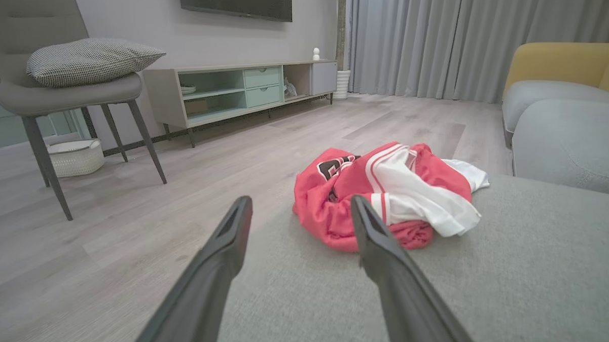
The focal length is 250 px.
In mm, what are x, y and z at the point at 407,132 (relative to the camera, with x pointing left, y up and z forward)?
(-805, 301, 1962)

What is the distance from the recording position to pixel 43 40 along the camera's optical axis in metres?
1.029

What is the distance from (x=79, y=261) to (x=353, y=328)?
95.9 centimetres

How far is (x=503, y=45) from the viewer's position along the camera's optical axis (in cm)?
288.5

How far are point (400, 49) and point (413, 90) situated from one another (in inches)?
23.08

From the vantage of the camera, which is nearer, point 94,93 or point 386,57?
point 94,93

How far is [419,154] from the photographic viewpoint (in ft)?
1.268

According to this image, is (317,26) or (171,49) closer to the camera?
(171,49)

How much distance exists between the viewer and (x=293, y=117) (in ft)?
8.191

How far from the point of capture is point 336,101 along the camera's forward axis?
3.348 m

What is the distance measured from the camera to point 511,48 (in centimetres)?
285.6

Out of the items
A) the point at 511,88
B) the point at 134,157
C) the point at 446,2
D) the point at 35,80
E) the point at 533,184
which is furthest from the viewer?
the point at 446,2

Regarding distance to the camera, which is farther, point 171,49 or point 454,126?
point 454,126

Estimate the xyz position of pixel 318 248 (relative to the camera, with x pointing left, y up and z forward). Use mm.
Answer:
(-15, -85, 268)

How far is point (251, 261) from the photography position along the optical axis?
10.37 inches

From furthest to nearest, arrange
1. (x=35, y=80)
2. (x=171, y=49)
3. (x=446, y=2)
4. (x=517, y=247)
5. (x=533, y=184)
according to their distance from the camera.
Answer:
(x=446, y=2)
(x=171, y=49)
(x=35, y=80)
(x=533, y=184)
(x=517, y=247)

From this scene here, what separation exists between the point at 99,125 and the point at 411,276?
2.044 metres

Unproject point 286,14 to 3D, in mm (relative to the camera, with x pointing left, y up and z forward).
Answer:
(177, 1562, 2519)

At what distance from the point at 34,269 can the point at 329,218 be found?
101.7cm

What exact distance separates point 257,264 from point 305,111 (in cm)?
261.7

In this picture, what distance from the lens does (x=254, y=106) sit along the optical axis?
6.878 feet

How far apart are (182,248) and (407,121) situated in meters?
2.131

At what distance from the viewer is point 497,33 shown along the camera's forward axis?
9.469 ft
